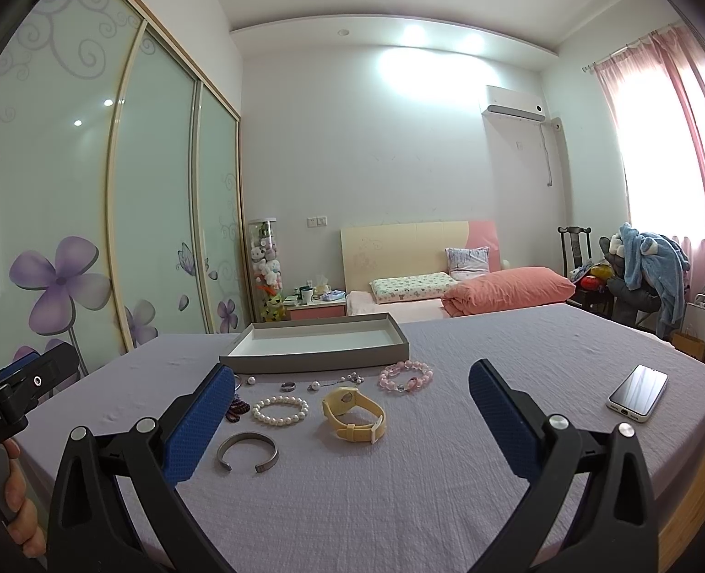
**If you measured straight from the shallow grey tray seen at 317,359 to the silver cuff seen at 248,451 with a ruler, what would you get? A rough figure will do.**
That's roughly 21 centimeters.

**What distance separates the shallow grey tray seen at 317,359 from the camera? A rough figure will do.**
The camera is 45 centimeters from the shallow grey tray seen at 317,359.

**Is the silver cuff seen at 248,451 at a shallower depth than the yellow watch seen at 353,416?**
yes

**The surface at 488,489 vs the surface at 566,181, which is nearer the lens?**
That's the surface at 488,489.

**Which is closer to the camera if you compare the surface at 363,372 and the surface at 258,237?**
The surface at 363,372.

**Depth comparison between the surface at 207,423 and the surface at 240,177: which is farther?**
I think the surface at 240,177.

